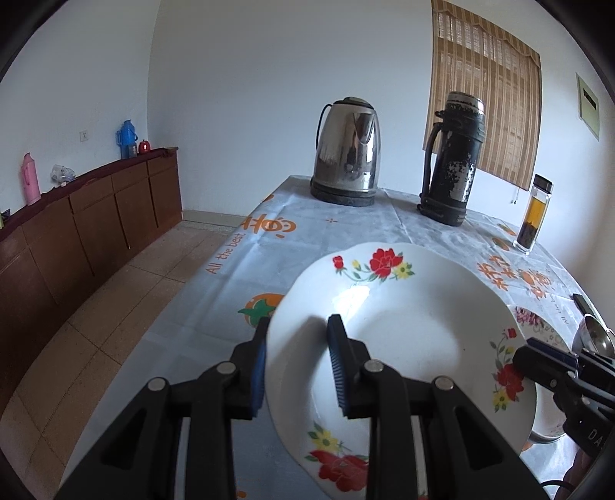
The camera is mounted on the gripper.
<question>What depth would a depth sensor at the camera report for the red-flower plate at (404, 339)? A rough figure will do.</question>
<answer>14 centimeters</answer>
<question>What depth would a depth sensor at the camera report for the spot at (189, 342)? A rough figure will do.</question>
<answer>18 centimeters</answer>
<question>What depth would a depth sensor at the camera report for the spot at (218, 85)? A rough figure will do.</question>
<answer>148 centimeters</answer>
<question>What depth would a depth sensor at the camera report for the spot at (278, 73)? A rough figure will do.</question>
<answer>137 centimeters</answer>
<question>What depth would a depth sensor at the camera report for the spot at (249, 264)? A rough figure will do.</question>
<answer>29 centimeters</answer>
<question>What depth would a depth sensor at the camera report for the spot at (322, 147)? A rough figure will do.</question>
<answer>49 centimeters</answer>
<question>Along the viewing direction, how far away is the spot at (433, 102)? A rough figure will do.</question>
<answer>127 centimeters</answer>
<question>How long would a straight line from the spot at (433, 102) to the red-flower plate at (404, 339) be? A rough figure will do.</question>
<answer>195 centimeters</answer>
